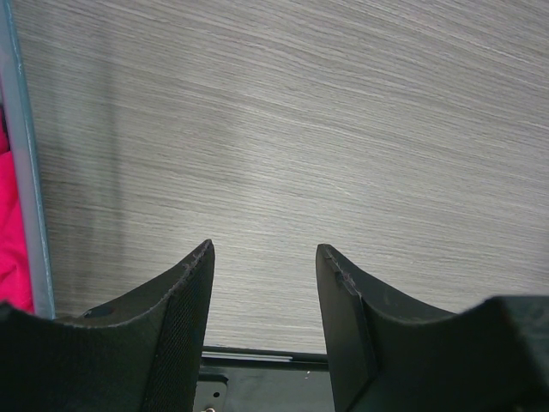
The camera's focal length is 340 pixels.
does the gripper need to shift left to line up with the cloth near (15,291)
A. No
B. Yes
B. Yes
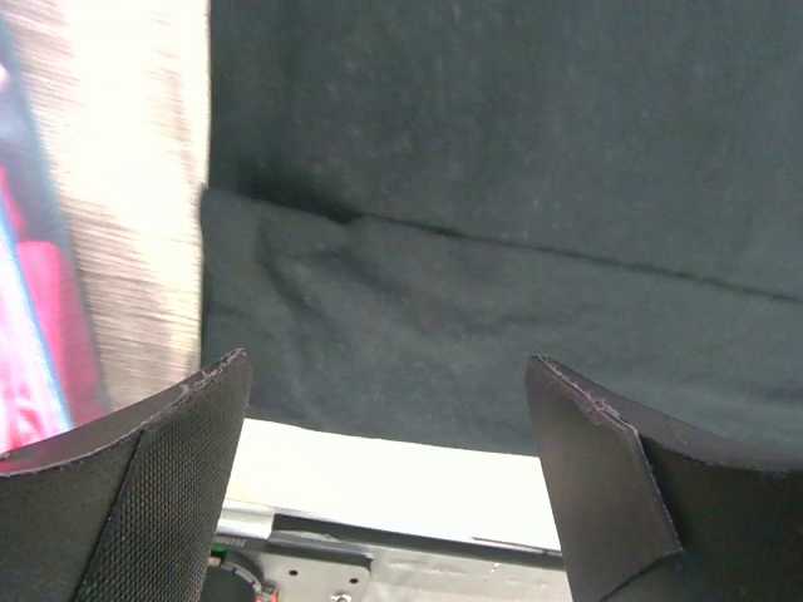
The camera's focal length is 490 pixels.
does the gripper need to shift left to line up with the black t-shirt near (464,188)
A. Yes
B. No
B. No
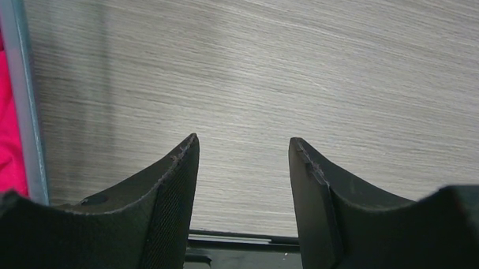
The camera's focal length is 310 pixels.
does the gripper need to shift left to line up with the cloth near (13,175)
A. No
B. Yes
B. Yes
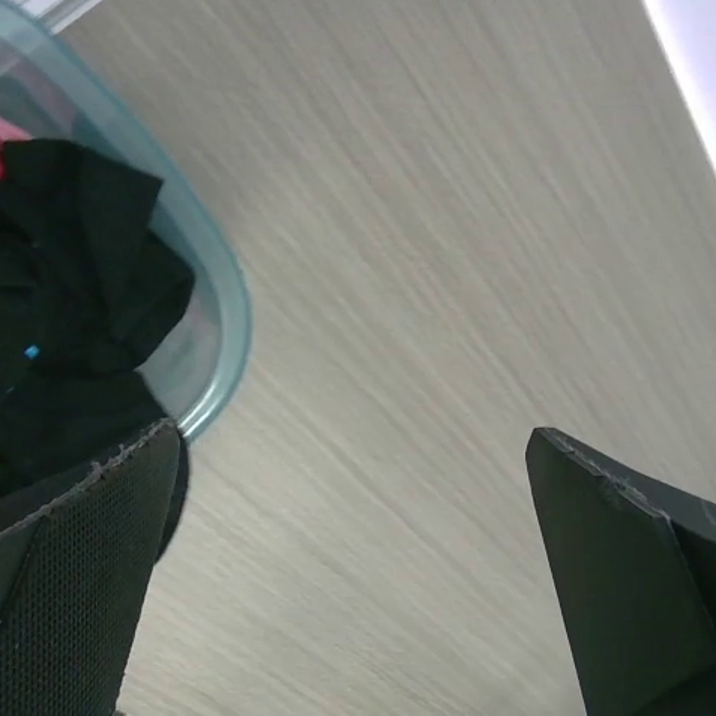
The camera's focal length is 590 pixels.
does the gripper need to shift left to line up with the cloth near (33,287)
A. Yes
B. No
A. Yes
